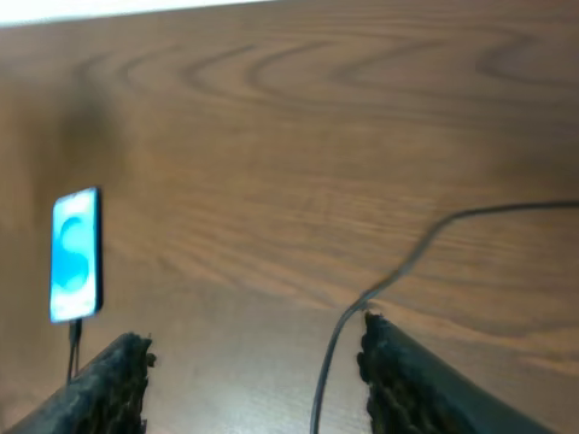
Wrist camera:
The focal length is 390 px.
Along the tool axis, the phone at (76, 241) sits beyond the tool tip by 35.6 centimetres.
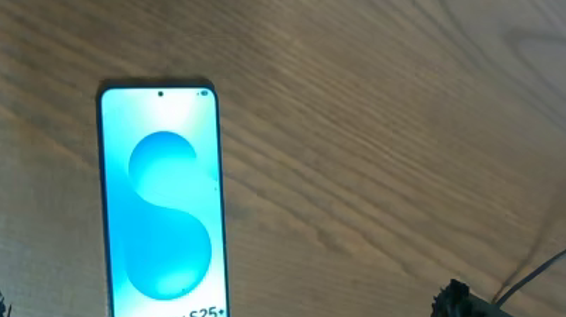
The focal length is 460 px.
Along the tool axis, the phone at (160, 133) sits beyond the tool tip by 18.1 centimetres.
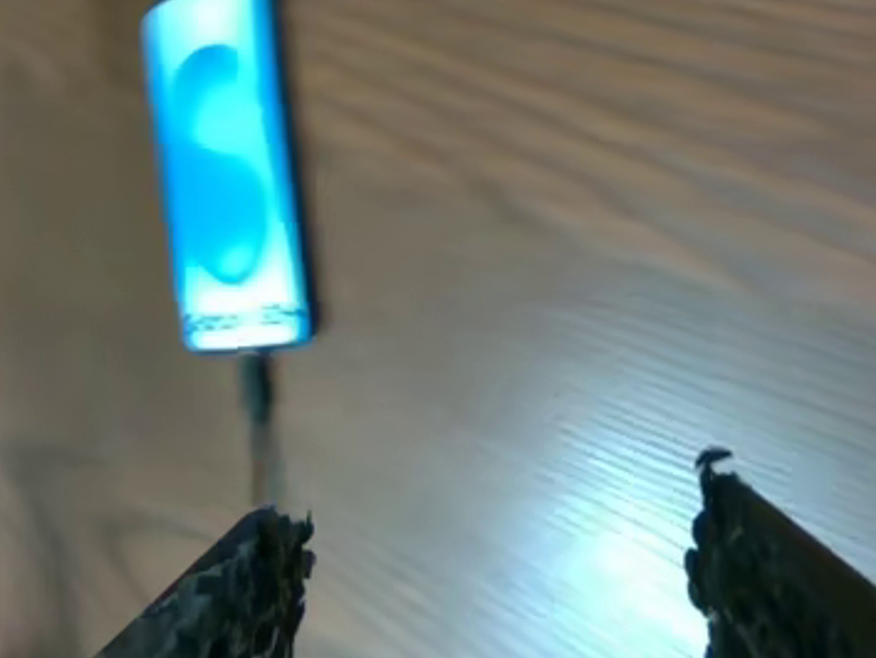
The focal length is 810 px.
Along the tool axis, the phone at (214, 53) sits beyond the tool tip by 26.7 centimetres.
